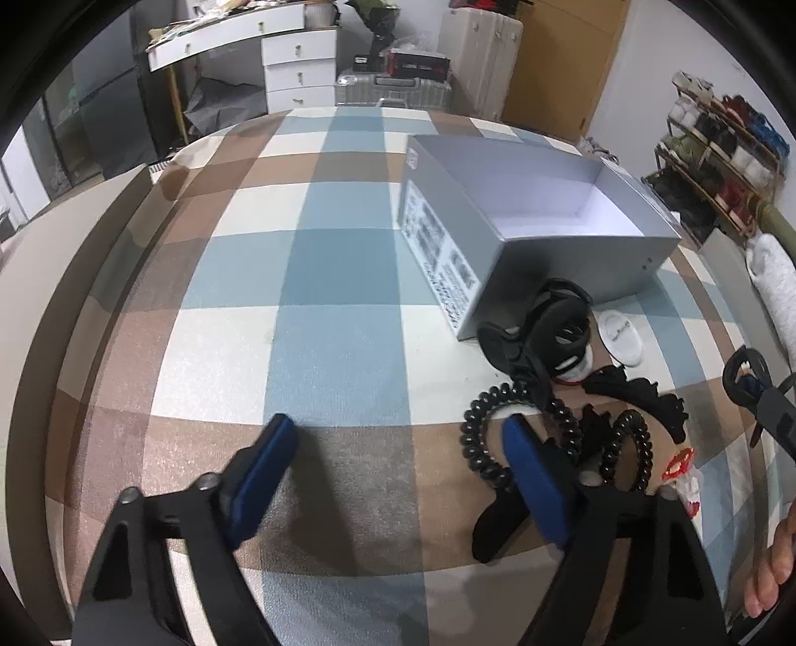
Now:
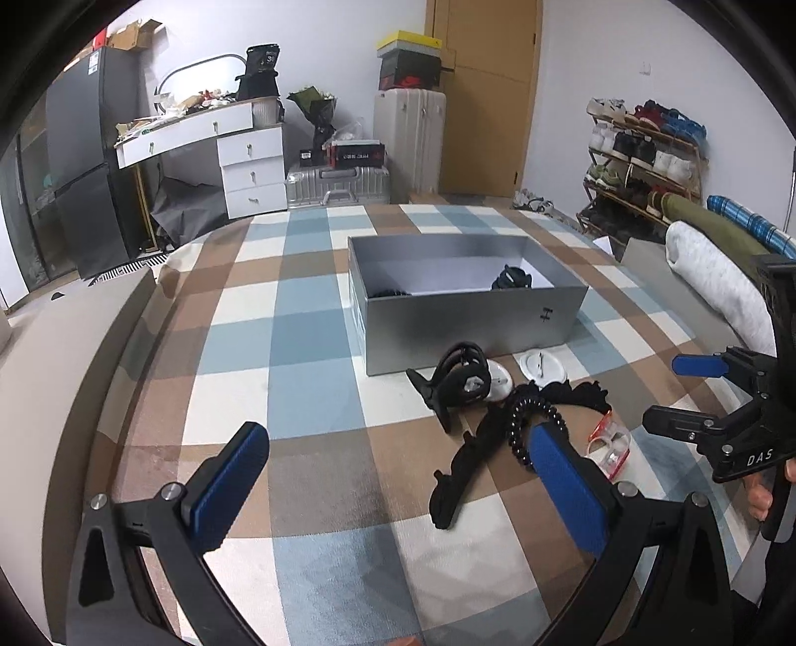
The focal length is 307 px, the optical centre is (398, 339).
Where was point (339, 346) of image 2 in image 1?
[384, 286]
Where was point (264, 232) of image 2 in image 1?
[302, 126]
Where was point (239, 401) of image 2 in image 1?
[230, 357]
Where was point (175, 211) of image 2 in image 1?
[211, 110]
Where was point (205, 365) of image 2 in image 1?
[194, 295]
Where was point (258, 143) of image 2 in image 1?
[309, 44]
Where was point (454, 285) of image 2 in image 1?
[543, 228]
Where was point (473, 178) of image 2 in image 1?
[538, 113]
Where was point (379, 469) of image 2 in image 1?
[423, 495]
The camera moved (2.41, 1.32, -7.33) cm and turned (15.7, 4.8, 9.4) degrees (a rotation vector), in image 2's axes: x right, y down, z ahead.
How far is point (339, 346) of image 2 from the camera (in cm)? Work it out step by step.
In image 1: (384, 286)
Lens distortion: small
Corrected for the turn = (384, 286) rotated by (-15.7, -4.8, -9.4) degrees = (357, 375)
Disparity in y = 375 - 346 = 29 px
Pixels from centre = 375 - 339 = 36 px
Depth = (focal length · move down - pixels from centre · move ahead) / disparity = (307 · 1.32 - 36 · (-7.33)) / 29 = (405.24 - (-263.88)) / 29 = 669.12 / 29 = 23.1 cm
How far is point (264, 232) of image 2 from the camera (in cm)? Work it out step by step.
In image 1: (302, 126)
Lens distortion: too large to triangulate
Depth ≈ 40.4 cm
